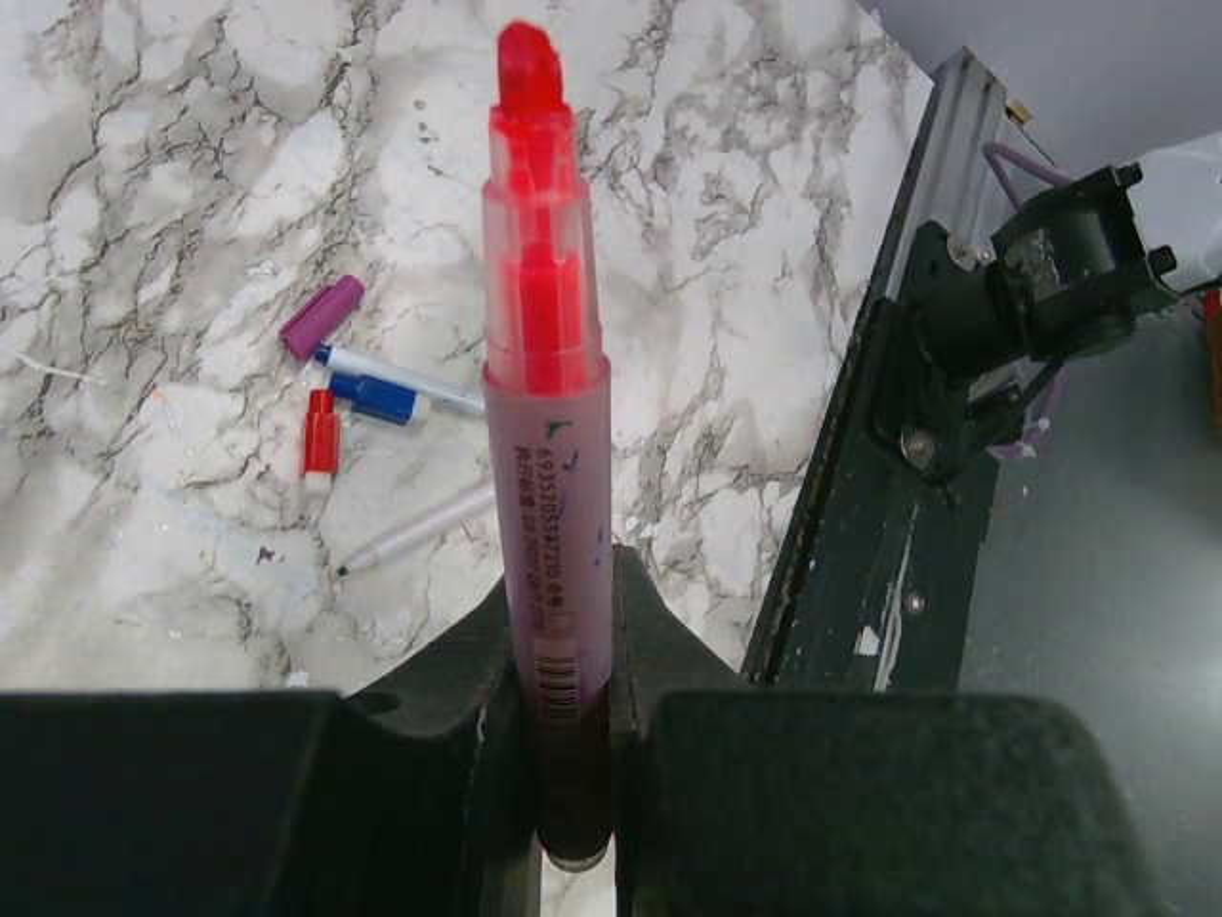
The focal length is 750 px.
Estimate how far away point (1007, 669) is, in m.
0.457
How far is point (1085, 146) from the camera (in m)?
0.662
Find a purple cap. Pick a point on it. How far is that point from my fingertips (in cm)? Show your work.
Where the fingertips would meet: at (583, 563), depth ≈ 14.9 cm
Purple cap: at (333, 304), depth ≈ 30.1 cm
Forward = object depth - fingertip depth = 30.1 - 14.9 = 15.2 cm
Right of the fingertips ≈ -10.8 cm
Down from the fingertips ≈ -8.5 cm
Distance = √(forward² + right² + down²) = √(15.2² + (-10.8)² + (-8.5)²) = 20.5 cm
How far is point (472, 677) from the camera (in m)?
0.083
